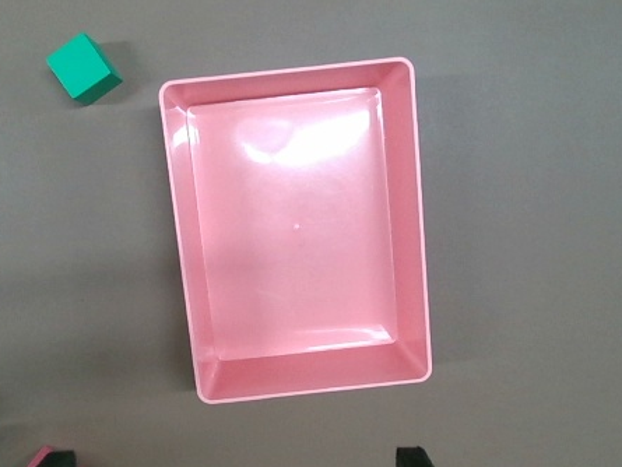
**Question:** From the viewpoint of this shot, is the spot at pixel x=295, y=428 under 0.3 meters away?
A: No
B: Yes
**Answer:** A

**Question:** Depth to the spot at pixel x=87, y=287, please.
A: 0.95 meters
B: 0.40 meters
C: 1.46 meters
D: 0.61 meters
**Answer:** D

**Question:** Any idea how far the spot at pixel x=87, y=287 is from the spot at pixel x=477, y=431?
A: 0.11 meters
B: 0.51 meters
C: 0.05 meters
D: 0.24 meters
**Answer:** B

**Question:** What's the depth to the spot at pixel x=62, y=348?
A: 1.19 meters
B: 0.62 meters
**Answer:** B

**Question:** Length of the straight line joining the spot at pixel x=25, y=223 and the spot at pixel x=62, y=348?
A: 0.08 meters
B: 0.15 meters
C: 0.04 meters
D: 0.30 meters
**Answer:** B

